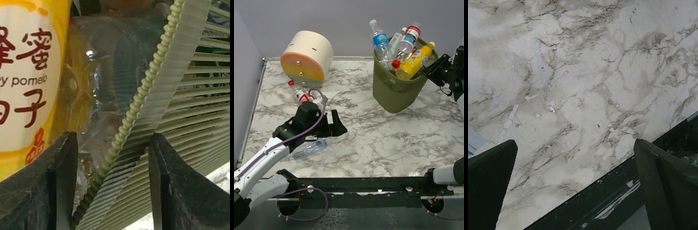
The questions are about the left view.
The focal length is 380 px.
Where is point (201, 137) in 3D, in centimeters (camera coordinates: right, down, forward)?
(4.5, 1.1, 19.6)

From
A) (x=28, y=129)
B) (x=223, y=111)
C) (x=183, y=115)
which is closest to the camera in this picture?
(x=28, y=129)

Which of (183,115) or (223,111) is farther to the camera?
(223,111)

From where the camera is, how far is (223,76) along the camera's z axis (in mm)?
178

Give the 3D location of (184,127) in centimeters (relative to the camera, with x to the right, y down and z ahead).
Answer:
(3.1, 0.6, 17.1)

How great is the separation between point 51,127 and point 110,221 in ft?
0.158

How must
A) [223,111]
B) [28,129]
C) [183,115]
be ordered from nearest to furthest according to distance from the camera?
[28,129] < [183,115] < [223,111]

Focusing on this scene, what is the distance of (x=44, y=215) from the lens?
0.097 m

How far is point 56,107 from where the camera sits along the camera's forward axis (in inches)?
5.97

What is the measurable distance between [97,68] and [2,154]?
0.188ft

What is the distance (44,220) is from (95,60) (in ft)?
0.289

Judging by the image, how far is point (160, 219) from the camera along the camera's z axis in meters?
0.113

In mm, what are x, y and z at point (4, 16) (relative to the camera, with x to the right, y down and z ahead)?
(-36, -33, 124)

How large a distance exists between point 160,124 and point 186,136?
0.036 metres

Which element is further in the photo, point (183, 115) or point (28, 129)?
point (183, 115)

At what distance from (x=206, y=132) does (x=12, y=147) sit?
0.104 metres

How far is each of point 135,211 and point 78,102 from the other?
57mm

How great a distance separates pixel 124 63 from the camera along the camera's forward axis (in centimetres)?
17.4

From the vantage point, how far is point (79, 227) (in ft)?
0.478

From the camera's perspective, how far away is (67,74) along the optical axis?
0.537ft

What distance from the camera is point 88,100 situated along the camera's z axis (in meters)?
0.170

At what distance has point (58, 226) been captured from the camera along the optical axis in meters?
0.116
